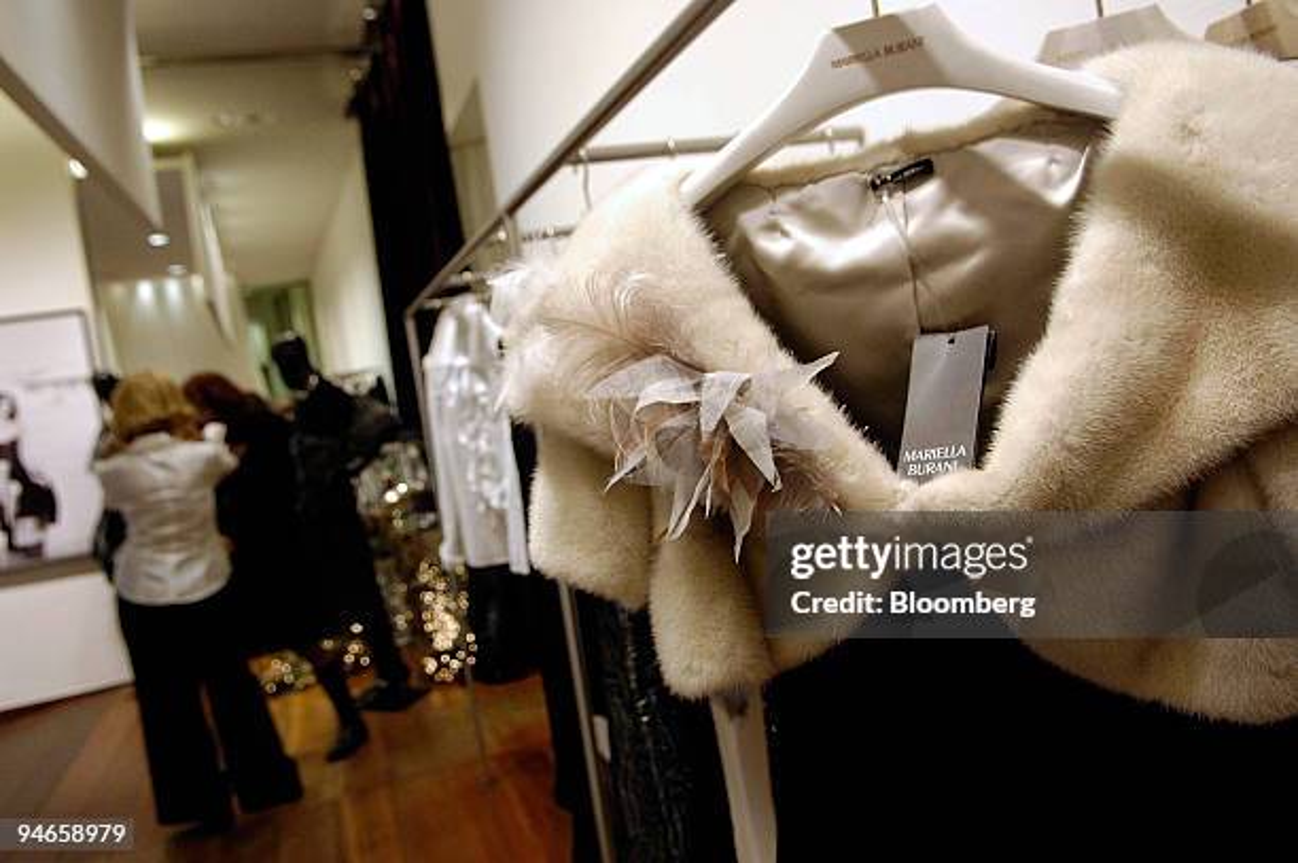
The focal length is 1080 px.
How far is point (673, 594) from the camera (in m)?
1.830
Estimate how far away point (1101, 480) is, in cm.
161.2
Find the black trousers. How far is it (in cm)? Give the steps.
Location: (183, 719)
Edges: (164, 607), (244, 811)
Span in the image = sqrt((244 - 164)^2 + (811 - 607)^2) = 219 px
Actual span: about 76.7 cm
Distance from the camera = focal length * actual span / span in the image = 1080 * 76.7 / 219 = 378.2 cm
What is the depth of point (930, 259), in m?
1.840
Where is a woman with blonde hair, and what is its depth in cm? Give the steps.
Location: (185, 615)
Edges: (138, 374), (223, 828)
Span in the image = sqrt((223 - 138)^2 + (828 - 374)^2) = 462 px
Actual span: about 159.2 cm
Distance from the camera = focal length * actual span / span in the image = 1080 * 159.2 / 462 = 372.2 cm
